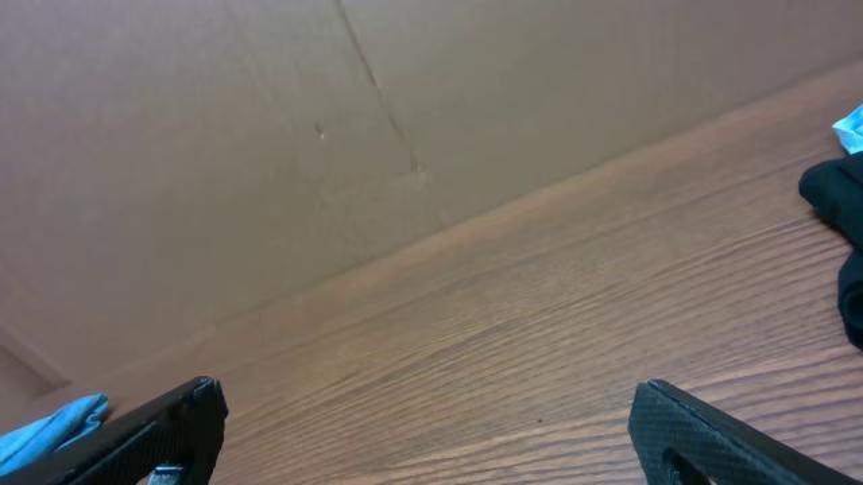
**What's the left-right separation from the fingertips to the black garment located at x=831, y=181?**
Right 0.295 m

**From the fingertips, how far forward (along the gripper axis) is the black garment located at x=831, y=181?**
~0.239 m

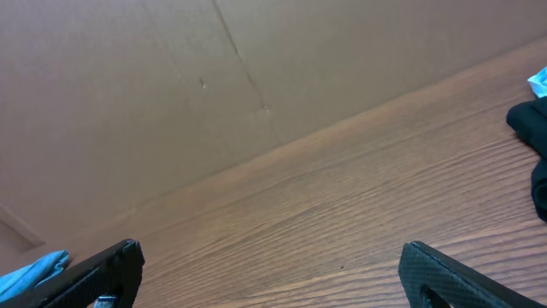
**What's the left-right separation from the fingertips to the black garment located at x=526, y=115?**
Right 0.296 m

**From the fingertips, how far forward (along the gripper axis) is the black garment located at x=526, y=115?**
~0.239 m

